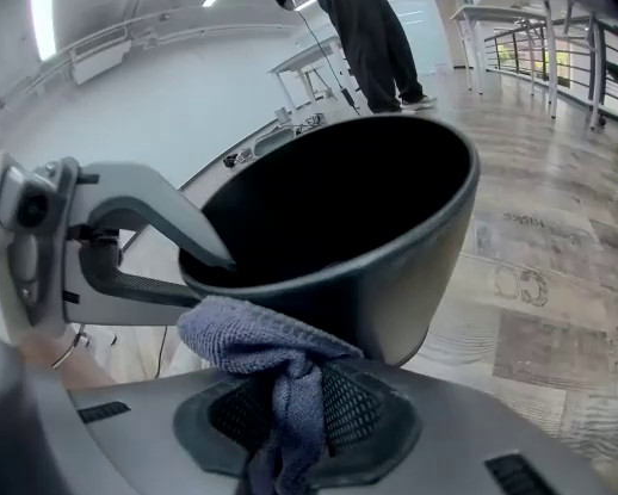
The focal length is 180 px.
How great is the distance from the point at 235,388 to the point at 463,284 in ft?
1.11

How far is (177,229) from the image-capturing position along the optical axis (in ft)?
0.29

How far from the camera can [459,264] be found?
0.27 meters

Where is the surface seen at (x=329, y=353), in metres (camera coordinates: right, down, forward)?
(0.011, 0.055, 0.084)

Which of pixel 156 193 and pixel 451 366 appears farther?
pixel 451 366

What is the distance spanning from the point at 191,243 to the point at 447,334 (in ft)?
1.04

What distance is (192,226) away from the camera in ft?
0.31

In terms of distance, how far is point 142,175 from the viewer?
0.251 feet

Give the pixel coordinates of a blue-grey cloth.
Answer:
[279, 367]

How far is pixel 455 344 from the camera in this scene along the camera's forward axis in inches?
7.60

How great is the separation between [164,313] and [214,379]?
5.5 cm

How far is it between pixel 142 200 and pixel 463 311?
14.77 inches

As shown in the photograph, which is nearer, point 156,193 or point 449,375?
point 156,193

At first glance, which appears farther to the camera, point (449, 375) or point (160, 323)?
point (449, 375)

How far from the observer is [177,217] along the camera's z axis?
0.09 metres

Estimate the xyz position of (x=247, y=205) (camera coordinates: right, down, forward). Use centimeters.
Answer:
(-7.6, -5.3, 21.6)

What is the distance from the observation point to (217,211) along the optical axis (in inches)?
7.35

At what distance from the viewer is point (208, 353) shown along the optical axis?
60 mm
